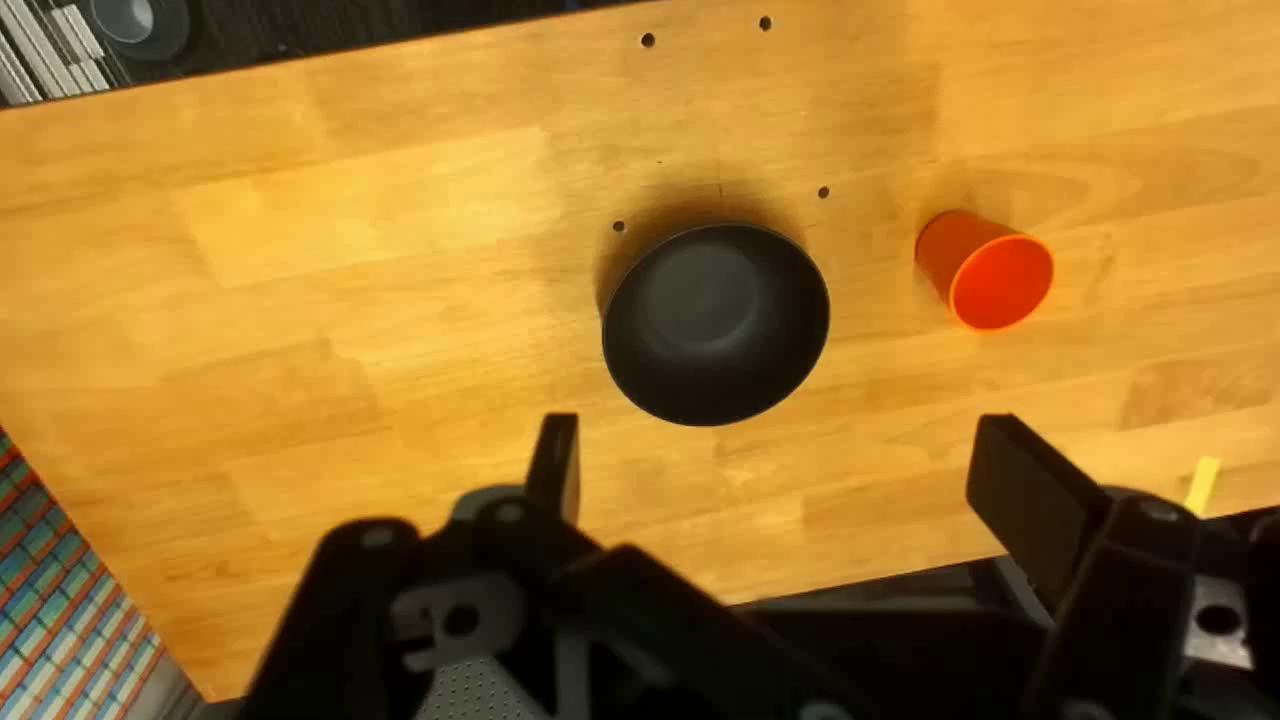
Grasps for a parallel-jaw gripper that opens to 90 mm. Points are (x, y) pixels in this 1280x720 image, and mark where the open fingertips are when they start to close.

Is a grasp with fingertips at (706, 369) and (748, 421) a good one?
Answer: Yes

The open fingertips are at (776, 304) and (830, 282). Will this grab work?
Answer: Yes

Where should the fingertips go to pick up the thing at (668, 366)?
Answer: [[599, 361], [692, 325]]

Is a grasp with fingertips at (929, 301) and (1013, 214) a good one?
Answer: Yes

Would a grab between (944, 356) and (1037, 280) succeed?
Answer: No

